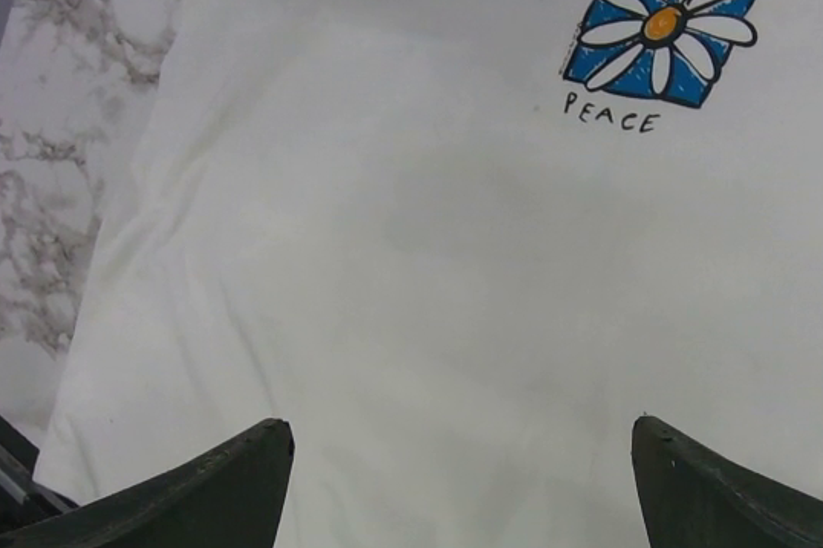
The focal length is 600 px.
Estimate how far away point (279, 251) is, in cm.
37.4
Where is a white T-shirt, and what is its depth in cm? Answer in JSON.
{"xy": [456, 228], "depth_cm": 32.0}
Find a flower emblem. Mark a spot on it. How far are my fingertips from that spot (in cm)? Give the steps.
Where the fingertips would meet: pixel (458, 433), depth ≈ 14.9 cm
Flower emblem: pixel (657, 40), depth ≈ 28.1 cm
Forward = object depth - fingertip depth = 28.1 - 14.9 = 13.2 cm
Right of the fingertips ≈ 8.8 cm
Down from the fingertips ≈ -16.7 cm
Total distance = √(forward² + right² + down²) = √(13.2² + 8.8² + (-16.7)²) = 23.0 cm
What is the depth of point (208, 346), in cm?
39.4
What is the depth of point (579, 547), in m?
0.278
